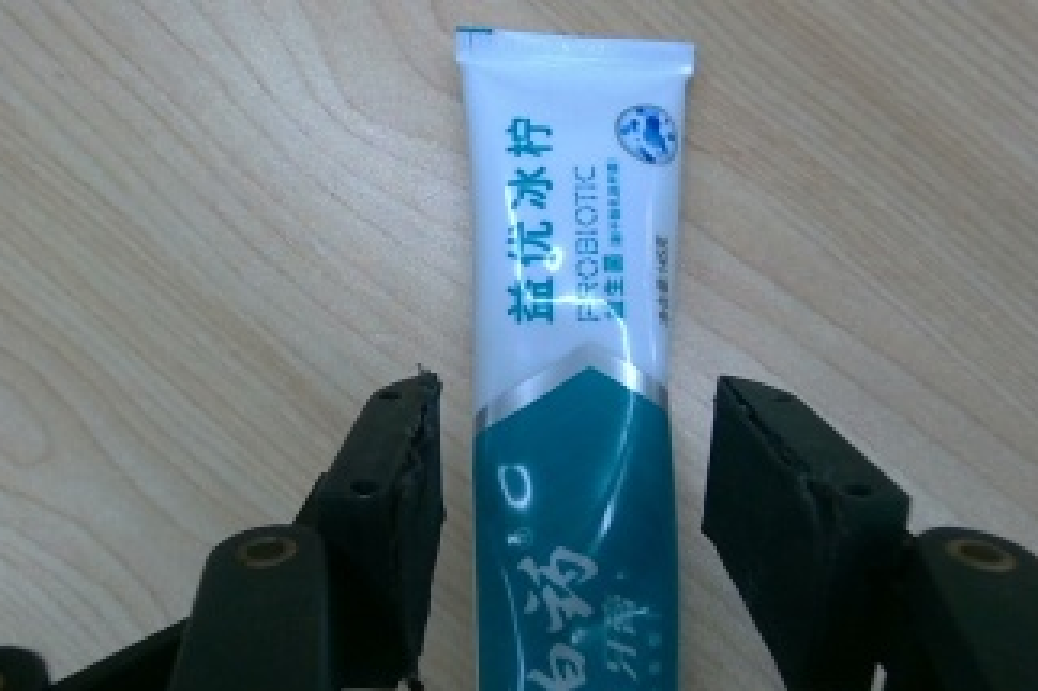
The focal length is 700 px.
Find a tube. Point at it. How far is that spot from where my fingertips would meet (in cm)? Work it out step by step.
Where the fingertips would meet: pixel (571, 426), depth ≈ 11.2 cm
Tube: pixel (570, 98), depth ≈ 12.6 cm
Forward = object depth − fingertip depth = 12.6 − 11.2 = 1.4 cm
Right of the fingertips ≈ 0.1 cm
Down from the fingertips ≈ -5.8 cm
Distance = √(forward² + right² + down²) = √(1.4² + 0.1² + (-5.8)²) = 6.0 cm
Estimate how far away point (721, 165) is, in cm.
13.9
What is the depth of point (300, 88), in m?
0.14
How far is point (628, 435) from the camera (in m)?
0.12
